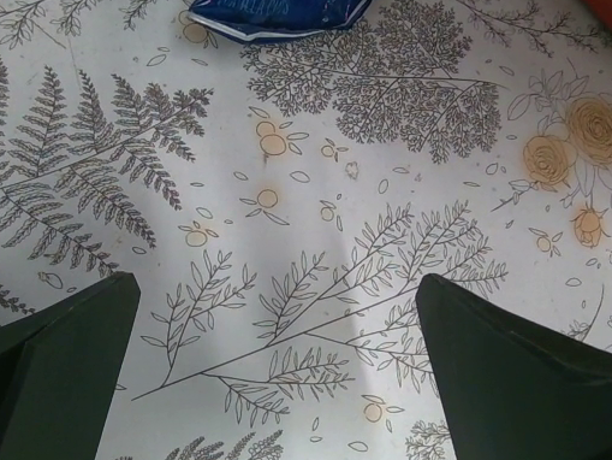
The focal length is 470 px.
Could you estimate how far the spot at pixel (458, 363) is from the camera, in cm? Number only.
12.1
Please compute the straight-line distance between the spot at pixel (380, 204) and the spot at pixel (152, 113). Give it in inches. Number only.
4.1
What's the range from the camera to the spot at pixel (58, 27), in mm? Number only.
184
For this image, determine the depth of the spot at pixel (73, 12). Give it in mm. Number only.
187
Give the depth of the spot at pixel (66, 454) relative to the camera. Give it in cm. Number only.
10.2
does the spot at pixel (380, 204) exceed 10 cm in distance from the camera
Yes.
